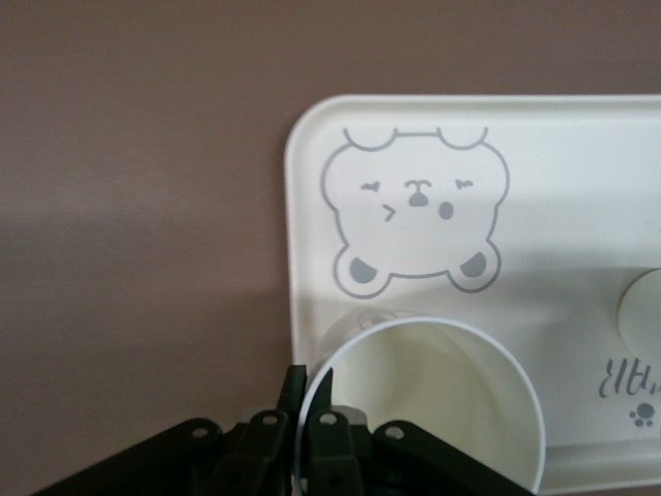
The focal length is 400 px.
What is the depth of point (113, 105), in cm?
19.9
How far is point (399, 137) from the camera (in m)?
0.211
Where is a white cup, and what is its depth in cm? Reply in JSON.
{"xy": [432, 372], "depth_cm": 20.7}
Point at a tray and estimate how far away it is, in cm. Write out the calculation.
Location: (499, 214)
Edges: (291, 294), (623, 294)
Apparent size = 623 - 291 = 332 px
Actual size ≈ 19.2 cm
Distance = focal length × actual size / apparent size = 400 × 19.2 / 332 = 23.1 cm
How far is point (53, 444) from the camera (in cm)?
21.0
